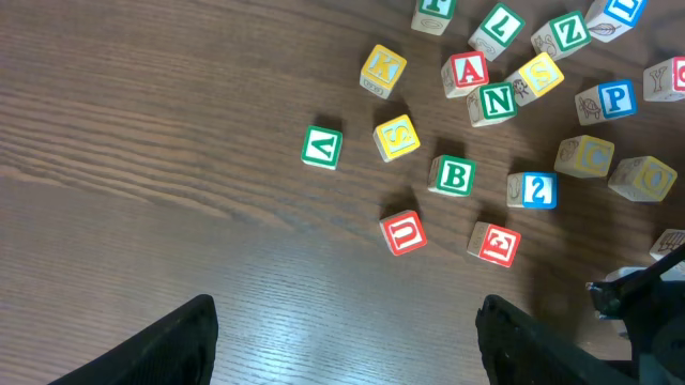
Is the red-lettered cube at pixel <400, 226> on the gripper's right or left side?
The answer is right.
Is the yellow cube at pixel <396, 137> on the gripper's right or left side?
The answer is right.
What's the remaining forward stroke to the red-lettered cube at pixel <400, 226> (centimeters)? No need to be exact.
Still 18 cm.
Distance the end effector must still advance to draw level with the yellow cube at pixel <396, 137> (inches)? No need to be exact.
The yellow cube at pixel <396, 137> is 8 in ahead.
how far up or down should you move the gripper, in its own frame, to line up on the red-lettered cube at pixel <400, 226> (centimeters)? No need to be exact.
The TCP, moving up or down in gripper coordinates to center on the red-lettered cube at pixel <400, 226>, needs to go 8 cm down.
